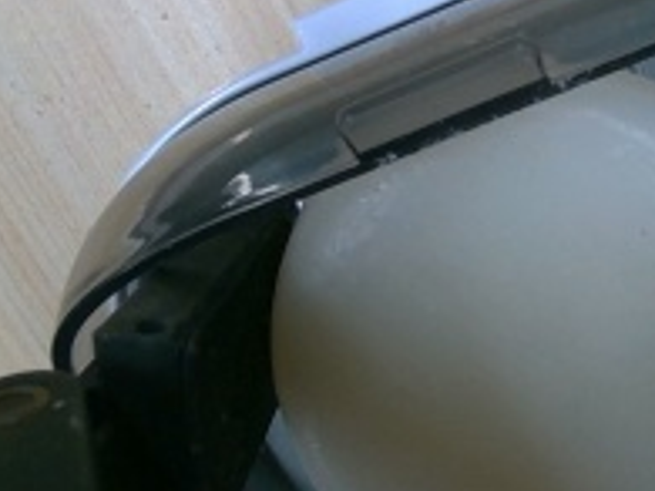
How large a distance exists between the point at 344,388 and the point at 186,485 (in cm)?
1.9

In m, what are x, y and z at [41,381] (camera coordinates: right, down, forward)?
(-0.026, 0.012, 0.075)

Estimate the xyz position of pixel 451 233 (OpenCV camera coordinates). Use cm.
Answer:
(1.3, -0.1, 7.5)

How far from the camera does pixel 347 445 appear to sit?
85 millimetres

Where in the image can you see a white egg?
(555, 351)

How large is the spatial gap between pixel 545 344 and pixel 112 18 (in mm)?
114

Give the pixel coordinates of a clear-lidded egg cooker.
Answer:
[572, 11]

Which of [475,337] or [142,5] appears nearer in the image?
[475,337]

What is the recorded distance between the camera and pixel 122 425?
74mm

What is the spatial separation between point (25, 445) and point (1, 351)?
0.118 meters

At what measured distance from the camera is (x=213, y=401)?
2.99 inches

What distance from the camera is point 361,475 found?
3.37 inches

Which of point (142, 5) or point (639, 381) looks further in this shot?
point (142, 5)

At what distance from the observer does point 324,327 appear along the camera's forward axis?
83mm

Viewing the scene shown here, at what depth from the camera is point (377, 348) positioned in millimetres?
81

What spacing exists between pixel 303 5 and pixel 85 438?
9.9 centimetres

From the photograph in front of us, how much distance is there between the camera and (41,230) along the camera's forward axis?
16.7cm

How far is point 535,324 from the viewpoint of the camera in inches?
2.95
